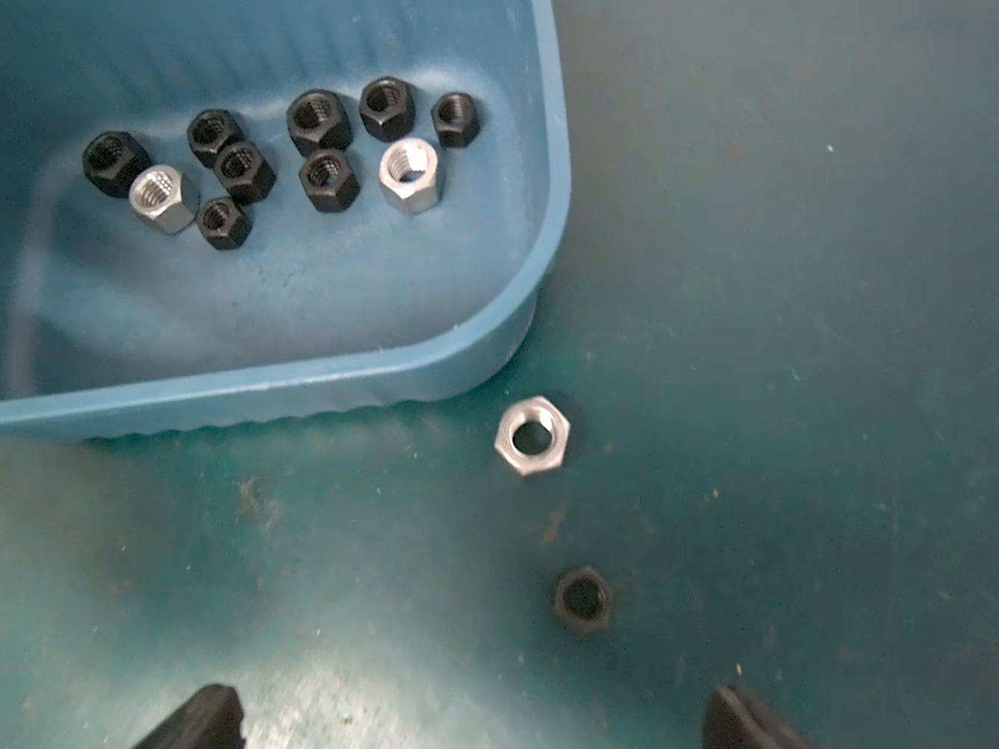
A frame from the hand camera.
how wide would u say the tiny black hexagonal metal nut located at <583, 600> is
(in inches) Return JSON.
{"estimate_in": 0.7}
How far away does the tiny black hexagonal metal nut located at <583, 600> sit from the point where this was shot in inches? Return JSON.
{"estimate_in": 6.7}
